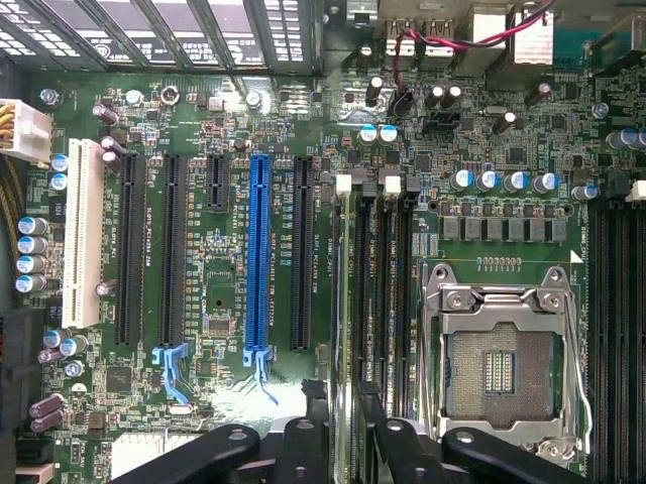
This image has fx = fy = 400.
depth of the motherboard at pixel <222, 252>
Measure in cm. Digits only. 19.5
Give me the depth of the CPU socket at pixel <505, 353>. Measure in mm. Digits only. 192
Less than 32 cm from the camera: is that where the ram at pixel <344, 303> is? yes
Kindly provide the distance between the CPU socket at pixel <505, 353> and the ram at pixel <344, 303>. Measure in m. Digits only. 0.082
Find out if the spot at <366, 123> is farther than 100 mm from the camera yes
